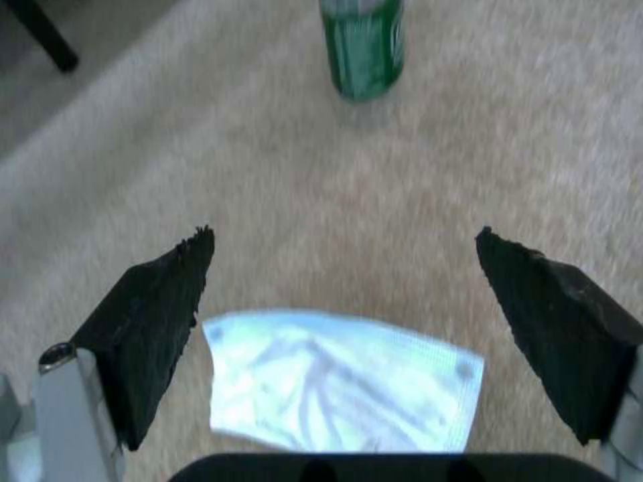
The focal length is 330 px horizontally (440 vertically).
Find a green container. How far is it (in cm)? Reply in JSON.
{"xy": [363, 47], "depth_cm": 23.4}
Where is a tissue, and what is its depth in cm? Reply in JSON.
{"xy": [341, 381], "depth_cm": 19.7}
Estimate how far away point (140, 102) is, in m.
0.353
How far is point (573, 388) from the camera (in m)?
0.080
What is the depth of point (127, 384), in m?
0.073
